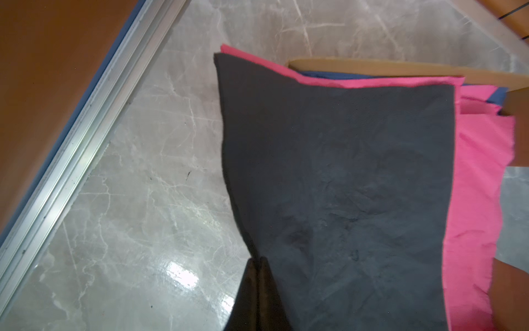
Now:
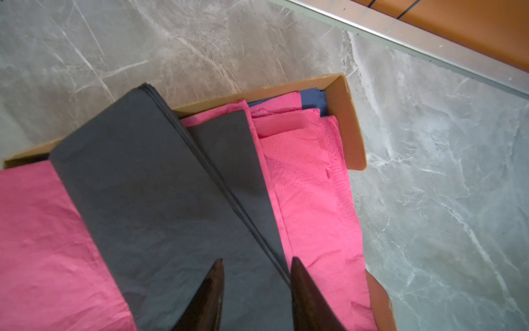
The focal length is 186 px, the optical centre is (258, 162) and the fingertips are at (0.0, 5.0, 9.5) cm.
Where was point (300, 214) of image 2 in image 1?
[463, 189]
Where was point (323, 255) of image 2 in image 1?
[470, 231]
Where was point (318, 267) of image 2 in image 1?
[461, 241]
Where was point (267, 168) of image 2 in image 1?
[458, 140]
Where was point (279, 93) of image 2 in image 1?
[479, 82]
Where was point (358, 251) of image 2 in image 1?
[494, 239]
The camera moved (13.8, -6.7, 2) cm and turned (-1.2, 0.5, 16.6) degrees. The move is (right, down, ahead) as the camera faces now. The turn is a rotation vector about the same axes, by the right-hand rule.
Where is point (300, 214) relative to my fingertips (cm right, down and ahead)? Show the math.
Same point in image 1: (463, 189)
Lens distortion: small
Corrected for the turn = (463, 189) rotated by (1.2, -0.5, -16.6) degrees = (458, 126)
Disparity in x = 458 - 300 = 158 px
Pixels from centre = 458 - 258 = 200 px
Depth = (focal length · move right - pixels from centre · move ahead) / disparity = (186 · 13.8 - 200 · 2) / 158 = (2566.8 - 400) / 158 = 2166.8 / 158 = 13.7 cm
Right of the camera ≈ 3.1 cm
Down from the camera ≈ 3.6 cm
From the fingertips = (right, down, depth) - fingertips = (3.1, 3.6, 13.7) - (0.0, 5.0, 9.5) = (3.1, -1.4, 4.2) cm
Would the fingertips close on that exact spot? no
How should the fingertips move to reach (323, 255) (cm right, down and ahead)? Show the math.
Same point in image 1: (470, 231)
Lens distortion: small
Corrected for the turn = (470, 231) rotated by (1.2, -0.5, -16.6) degrees = (476, 164)
Disparity in x = 476 - 323 = 153 px
Pixels from centre = 476 - 258 = 218 px
Depth = (focal length · move right - pixels from centre · move ahead) / disparity = (186 · 13.8 - 218 · 2) / 153 = (2566.8 - 436) / 153 = 2130.8 / 153 = 13.9 cm
Right of the camera ≈ 4.8 cm
Down from the camera ≈ 6.5 cm
From the fingertips = (right, down, depth) - fingertips = (4.8, 6.5, 13.9) - (0.0, 5.0, 9.5) = (4.8, 1.5, 4.4) cm
Would the fingertips close on that exact spot? no
